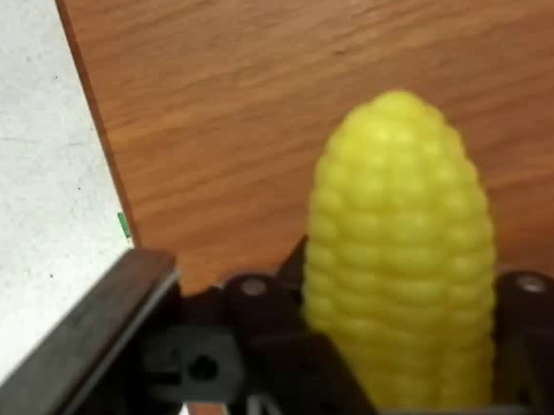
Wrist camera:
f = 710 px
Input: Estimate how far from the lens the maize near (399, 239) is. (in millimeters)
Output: about 121 mm
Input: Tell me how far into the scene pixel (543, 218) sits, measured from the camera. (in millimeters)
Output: about 186 mm
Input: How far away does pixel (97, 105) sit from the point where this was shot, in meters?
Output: about 0.201 m
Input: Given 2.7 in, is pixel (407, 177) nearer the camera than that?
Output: nope
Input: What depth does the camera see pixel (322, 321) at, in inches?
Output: about 4.7 in
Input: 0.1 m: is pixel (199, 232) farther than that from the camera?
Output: yep
